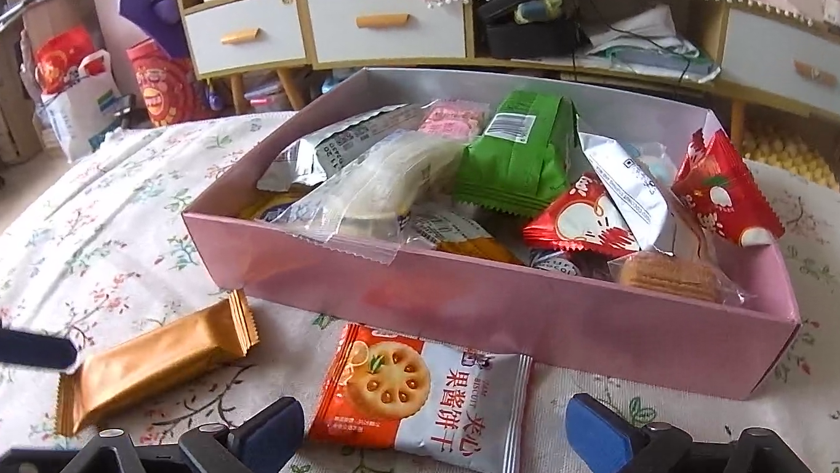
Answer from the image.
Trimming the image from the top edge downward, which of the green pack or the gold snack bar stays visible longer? The gold snack bar
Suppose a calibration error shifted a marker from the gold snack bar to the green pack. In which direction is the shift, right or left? Right
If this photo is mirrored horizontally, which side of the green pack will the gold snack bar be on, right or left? Right
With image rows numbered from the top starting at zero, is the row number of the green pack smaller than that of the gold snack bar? Yes
